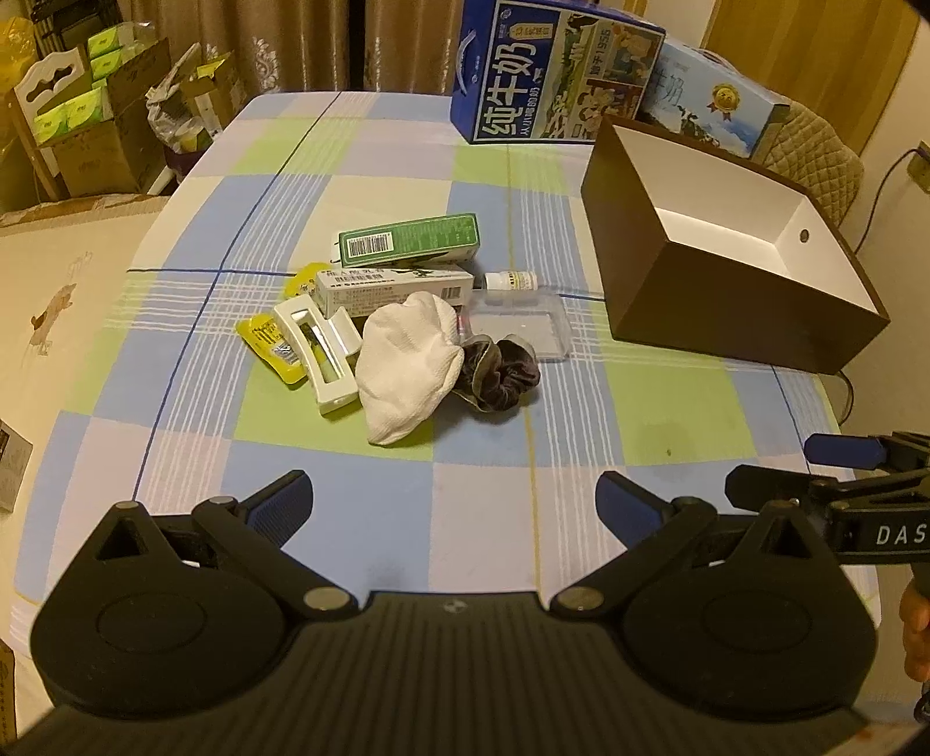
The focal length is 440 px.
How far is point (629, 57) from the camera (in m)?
0.47
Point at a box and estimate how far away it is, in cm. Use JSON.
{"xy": [544, 69], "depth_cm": 47.1}
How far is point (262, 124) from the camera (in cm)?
55.1
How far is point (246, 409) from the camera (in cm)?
30.5
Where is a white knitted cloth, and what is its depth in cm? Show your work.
Pixel: (411, 355)
Edge pixels: (397, 304), (420, 422)
Size in the image = √((420 − 397)² + (422 − 304)²) = 120 px
Actual size ≈ 8.3 cm
Depth = focal length × actual size / size in the image = 440 × 8.3 / 120 = 30.4 cm
